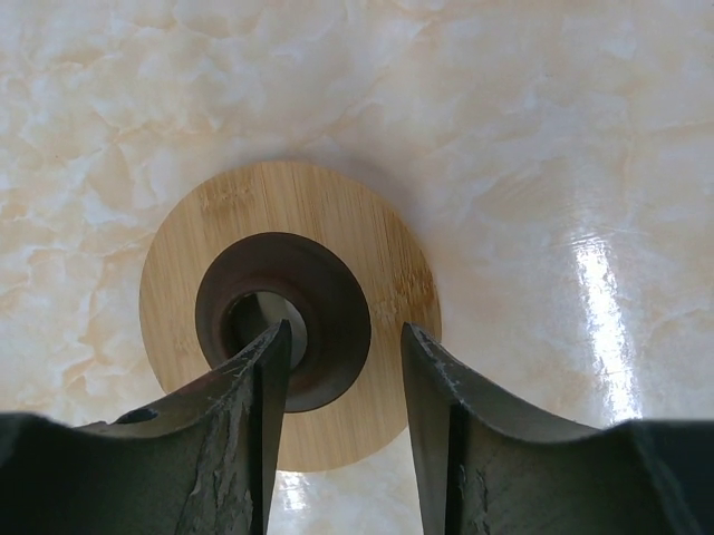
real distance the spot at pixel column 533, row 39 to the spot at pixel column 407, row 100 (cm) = 4.5
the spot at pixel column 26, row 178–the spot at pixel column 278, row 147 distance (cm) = 12.0
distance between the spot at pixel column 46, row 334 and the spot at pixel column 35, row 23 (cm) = 13.5
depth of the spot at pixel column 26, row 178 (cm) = 19.2
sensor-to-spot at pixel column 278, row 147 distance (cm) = 16.7
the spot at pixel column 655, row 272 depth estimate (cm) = 14.7
